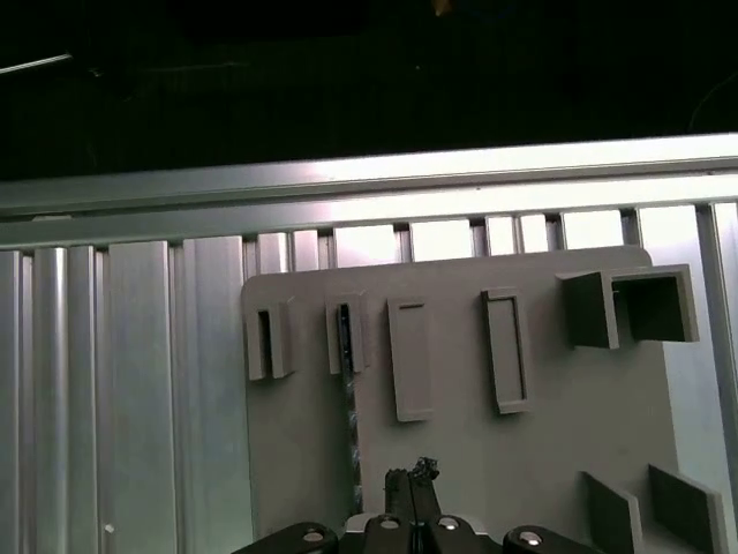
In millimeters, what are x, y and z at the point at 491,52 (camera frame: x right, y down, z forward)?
(280, -519, 1020)

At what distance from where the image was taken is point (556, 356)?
0.739 ft

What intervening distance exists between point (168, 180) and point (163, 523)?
0.569 ft

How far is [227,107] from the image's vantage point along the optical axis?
3.158ft

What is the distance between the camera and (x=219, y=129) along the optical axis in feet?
3.11

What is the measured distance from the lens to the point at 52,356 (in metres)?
0.23

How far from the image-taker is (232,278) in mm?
233

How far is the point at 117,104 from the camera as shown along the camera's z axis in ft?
3.20

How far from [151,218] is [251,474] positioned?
13.9cm

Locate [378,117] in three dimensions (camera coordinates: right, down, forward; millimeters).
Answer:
(24, -343, 942)

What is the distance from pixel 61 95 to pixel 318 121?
56.9 cm

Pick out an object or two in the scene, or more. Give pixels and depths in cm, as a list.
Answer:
- grey tray [554, 451]: 22.2 cm

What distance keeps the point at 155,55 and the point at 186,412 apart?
102.6 centimetres

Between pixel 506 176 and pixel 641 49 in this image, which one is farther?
pixel 641 49

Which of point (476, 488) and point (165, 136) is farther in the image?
point (165, 136)

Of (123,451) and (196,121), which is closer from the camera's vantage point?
(123,451)

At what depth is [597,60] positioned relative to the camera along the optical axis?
101.9cm

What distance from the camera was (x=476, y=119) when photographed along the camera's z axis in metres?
0.94
